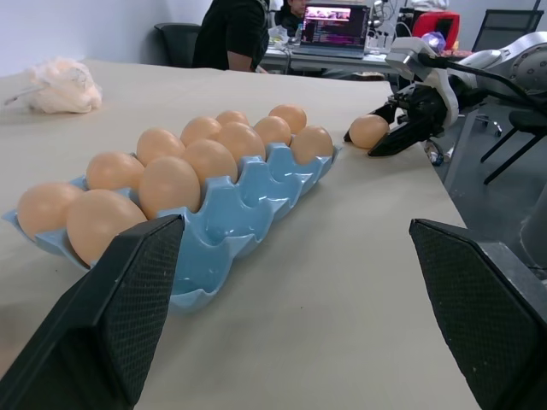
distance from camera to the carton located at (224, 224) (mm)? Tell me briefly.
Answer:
The carton located at (224, 224) lies at roughly 213 mm from the camera.
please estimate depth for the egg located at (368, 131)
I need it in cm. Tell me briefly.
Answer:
The egg located at (368, 131) sits 38.5 cm from the camera.
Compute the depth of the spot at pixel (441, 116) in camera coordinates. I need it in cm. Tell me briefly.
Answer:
The spot at pixel (441, 116) lies at roughly 37.3 cm from the camera.
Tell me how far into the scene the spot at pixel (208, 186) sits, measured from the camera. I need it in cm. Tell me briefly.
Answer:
Looking through the camera, the spot at pixel (208, 186) is about 21.6 cm away.
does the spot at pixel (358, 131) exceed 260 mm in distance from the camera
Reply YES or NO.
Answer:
YES.
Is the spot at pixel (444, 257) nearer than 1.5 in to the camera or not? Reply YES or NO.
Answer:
NO.
